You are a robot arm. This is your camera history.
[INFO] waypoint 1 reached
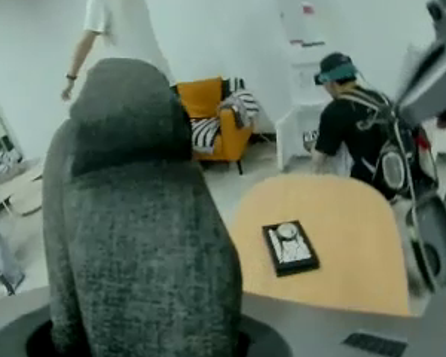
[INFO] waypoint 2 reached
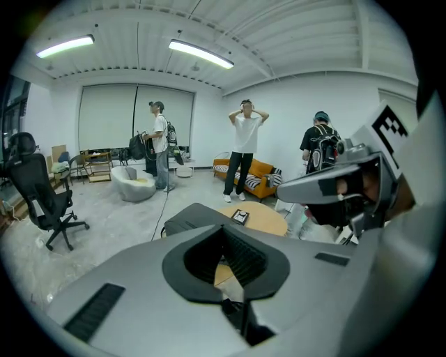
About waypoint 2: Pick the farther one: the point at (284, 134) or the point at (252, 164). the point at (252, 164)
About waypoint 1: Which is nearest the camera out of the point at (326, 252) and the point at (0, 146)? the point at (326, 252)
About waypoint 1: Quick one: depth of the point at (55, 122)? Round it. 2.3m
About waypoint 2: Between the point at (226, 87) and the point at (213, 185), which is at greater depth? the point at (226, 87)
